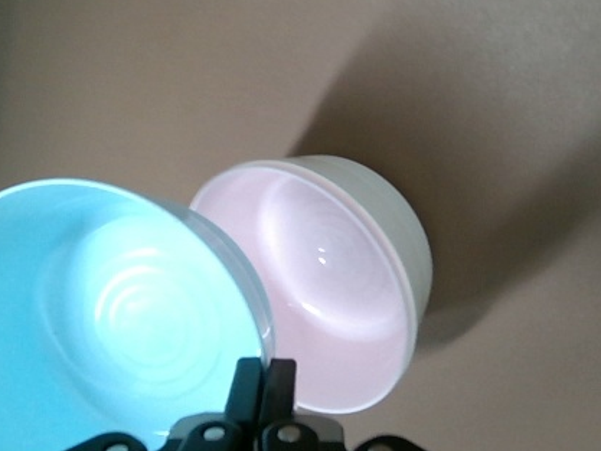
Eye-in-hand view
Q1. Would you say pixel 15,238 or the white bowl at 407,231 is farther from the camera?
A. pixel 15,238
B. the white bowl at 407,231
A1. B

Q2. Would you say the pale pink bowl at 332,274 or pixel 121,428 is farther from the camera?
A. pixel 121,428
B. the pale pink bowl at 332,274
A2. B

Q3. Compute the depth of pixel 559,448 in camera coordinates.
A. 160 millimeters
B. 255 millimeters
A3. B

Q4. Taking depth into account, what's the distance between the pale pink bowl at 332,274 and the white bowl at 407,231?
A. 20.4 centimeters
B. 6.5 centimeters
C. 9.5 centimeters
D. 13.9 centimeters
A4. B

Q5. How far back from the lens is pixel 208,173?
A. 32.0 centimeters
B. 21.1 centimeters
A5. A

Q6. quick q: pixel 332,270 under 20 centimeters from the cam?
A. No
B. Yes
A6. A

